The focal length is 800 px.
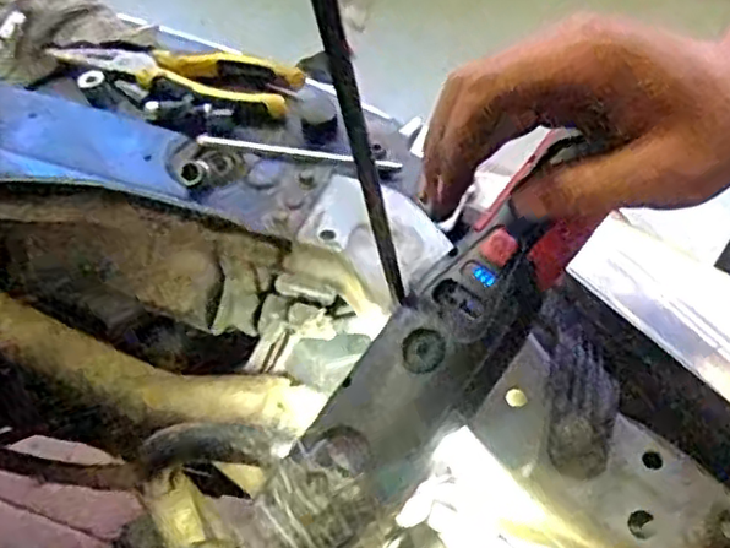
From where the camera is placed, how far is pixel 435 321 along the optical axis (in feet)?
1.293

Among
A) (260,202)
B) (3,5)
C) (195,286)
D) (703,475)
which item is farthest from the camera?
(3,5)

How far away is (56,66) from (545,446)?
0.453 m

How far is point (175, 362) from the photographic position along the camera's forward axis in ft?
2.244

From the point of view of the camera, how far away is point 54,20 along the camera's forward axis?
641 mm

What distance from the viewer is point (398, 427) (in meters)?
0.383

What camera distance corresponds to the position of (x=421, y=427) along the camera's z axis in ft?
1.253

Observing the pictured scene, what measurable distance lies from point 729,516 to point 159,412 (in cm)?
35.0

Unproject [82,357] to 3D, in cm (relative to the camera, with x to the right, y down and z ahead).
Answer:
(-18.2, 5.5, 54.6)

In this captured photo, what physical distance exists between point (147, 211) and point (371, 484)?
24.1 centimetres

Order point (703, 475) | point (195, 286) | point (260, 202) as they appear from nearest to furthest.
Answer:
1. point (703, 475)
2. point (260, 202)
3. point (195, 286)

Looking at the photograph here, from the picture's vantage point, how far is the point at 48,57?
619mm

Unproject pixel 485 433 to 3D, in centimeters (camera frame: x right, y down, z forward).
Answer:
(6.1, 8.0, 39.8)

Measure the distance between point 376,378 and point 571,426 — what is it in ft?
0.330

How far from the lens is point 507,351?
15.39 inches

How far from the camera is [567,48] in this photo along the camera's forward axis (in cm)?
30.4

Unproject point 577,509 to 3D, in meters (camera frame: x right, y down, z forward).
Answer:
(0.102, 0.113, 0.373)

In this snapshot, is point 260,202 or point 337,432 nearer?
point 337,432

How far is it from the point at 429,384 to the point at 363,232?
0.457 ft

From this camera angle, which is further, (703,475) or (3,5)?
(3,5)

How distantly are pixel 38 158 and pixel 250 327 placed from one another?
0.176m

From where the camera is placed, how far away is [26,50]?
2.030 feet

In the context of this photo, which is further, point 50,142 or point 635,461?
point 50,142
